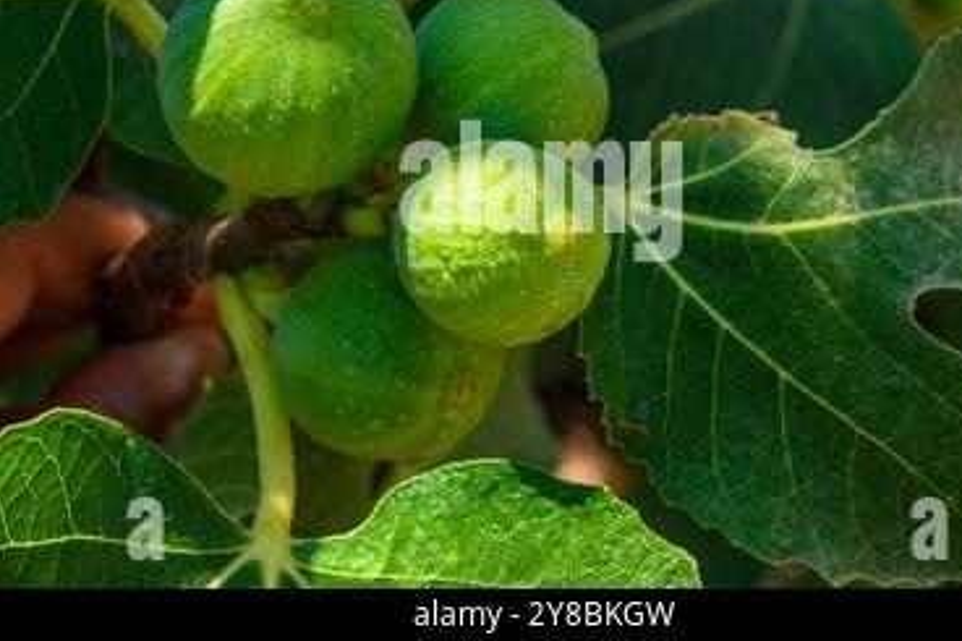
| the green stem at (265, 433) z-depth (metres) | 0.460 |
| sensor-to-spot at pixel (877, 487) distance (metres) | 0.469 |
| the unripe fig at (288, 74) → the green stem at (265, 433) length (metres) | 0.068 |
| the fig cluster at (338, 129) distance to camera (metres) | 0.426 |
